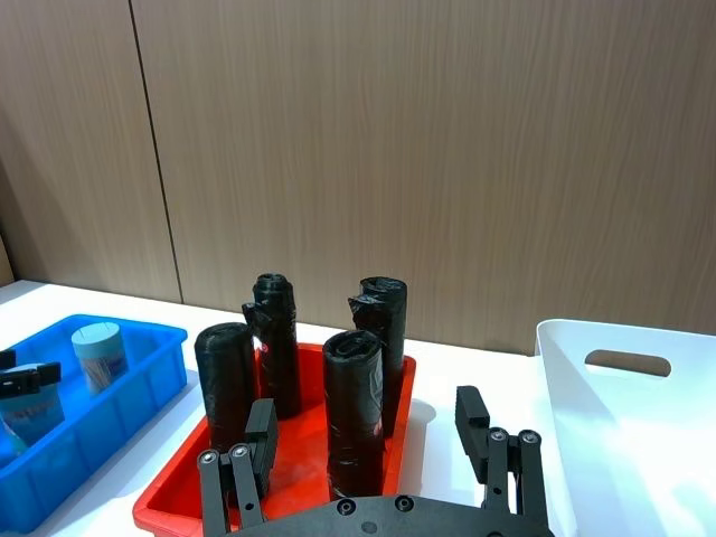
Which sits in front relative to the camera, the point at <79, 292> or the point at <553, 44>?
point at <553, 44>

does the point at <695, 22> sit closer to the lens than the point at <216, 152> does
(Y/N)
Y

Depth to the white box near <625, 436>, please. Answer in cm.
45.2

Which has the larger depth value, the point at <158, 452> or the point at <257, 173>?
point at <257, 173>

How far is the point at <196, 232> from where the picture was taken (cm)?
70.2

Compute the norm of the vector from the white box near <625, 436> to the point at <196, 232>. Answer in cm.
63.4

